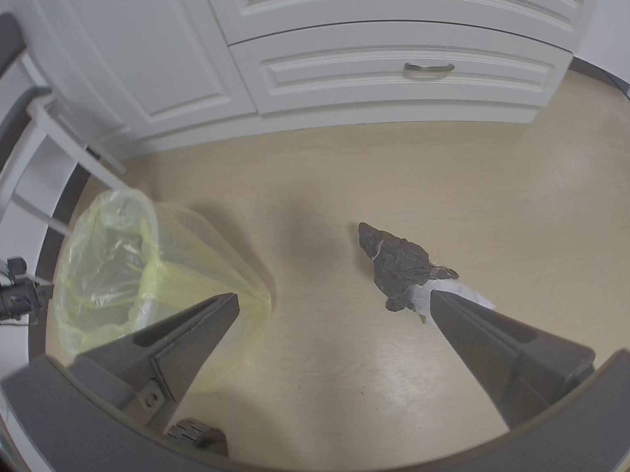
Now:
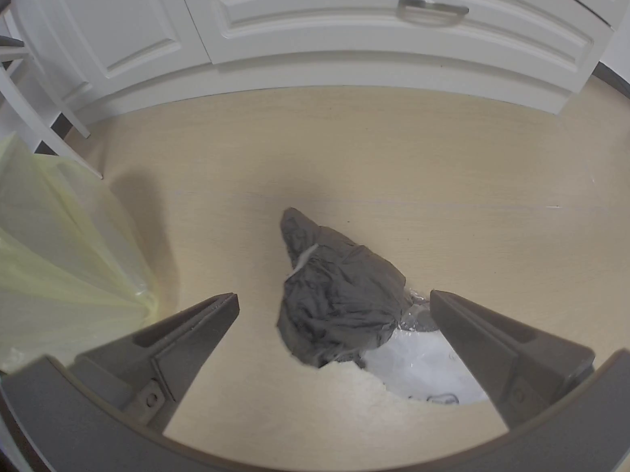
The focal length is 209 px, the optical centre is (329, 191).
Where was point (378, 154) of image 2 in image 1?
[398, 179]
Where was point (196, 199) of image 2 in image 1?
[271, 223]
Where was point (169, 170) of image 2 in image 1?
[237, 202]
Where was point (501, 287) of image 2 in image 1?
[487, 258]
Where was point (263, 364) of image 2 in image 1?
[347, 325]
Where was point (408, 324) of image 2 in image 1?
[434, 277]
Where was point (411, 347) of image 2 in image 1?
[437, 289]
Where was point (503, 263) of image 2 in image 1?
[487, 243]
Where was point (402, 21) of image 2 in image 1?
[407, 79]
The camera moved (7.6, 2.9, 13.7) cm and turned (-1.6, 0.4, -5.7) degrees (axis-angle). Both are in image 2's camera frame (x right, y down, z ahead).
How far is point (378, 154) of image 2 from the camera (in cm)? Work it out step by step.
Match in image 1: (398, 179)
Lens distortion: small
Corrected for the turn = (398, 179) rotated by (1.6, -0.4, 5.7) degrees = (398, 180)
Parallax in y = 180 - 154 = 26 px
Pixels from centre = 180 - 191 = -11 px
Depth = (focal length × move down - pixels from centre × move ahead) / parallax = (209 × 2.9 - (-11) × 13.7) / 26 = (606.1 - (-150.7)) / 26 = 756.8 / 26 = 29.1 cm
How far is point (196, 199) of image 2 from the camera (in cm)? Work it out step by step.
Match in image 1: (271, 223)
Lens distortion: too large to triangulate
Depth ≈ 28.8 cm
